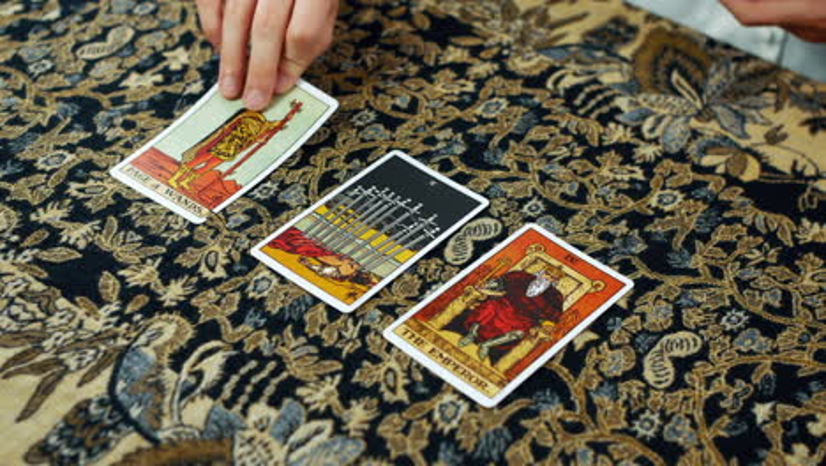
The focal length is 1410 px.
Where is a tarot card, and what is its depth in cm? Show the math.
Location: (507, 313)
Endpoints: (417, 359), (604, 265)
Apparent size = √((604 − 417)² + (359 − 265)²) = 209 px
Actual size ≈ 9.8 cm
Depth = focal length × actual size / apparent size = 1410 × 9.8 / 209 = 66.1 cm
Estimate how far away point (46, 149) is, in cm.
75.0
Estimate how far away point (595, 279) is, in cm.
67.7
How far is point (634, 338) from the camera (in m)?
0.66
